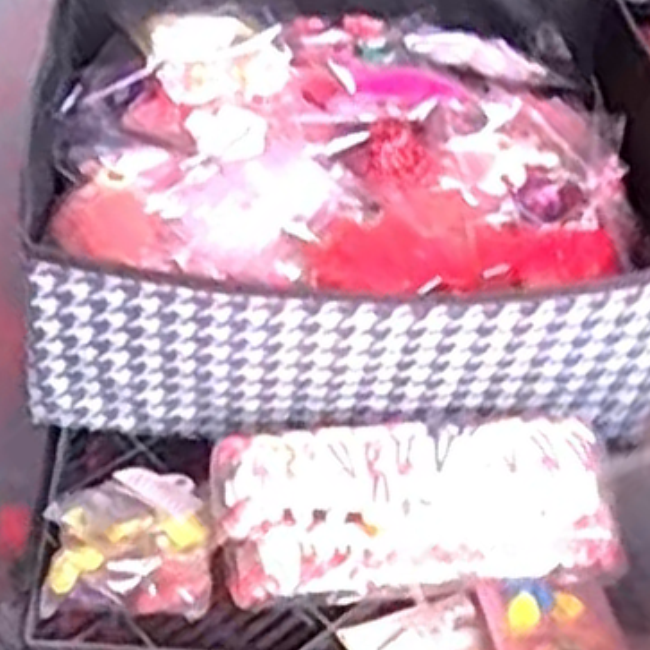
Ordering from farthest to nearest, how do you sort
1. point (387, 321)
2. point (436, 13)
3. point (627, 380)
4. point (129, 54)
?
point (436, 13)
point (129, 54)
point (627, 380)
point (387, 321)

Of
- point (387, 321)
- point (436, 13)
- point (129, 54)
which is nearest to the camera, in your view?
point (387, 321)

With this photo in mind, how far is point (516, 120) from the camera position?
0.85 m

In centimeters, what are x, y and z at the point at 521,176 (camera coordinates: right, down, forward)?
(12.1, -9.1, 78.3)

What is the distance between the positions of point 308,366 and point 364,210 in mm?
108

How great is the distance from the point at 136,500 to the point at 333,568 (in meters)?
0.13

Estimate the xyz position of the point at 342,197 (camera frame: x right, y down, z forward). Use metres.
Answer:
(0.010, -0.076, 0.753)

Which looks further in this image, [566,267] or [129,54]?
[129,54]

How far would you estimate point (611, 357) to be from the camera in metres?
0.75

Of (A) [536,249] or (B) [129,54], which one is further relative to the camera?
(B) [129,54]

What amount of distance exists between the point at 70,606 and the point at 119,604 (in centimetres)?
2.8

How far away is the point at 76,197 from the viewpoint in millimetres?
745

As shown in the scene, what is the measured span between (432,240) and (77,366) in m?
0.23

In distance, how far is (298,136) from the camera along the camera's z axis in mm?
789

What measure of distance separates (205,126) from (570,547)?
34.1 centimetres

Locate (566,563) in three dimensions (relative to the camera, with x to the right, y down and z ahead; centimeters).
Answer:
(14.2, 14.0, 72.8)

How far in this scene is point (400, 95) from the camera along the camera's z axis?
0.85m

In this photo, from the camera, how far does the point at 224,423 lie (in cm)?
78.4

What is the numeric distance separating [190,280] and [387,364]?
13.1 cm

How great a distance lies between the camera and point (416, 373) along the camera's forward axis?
738 millimetres

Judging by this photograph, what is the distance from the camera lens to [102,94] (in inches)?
32.85

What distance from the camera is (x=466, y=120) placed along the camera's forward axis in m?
0.83
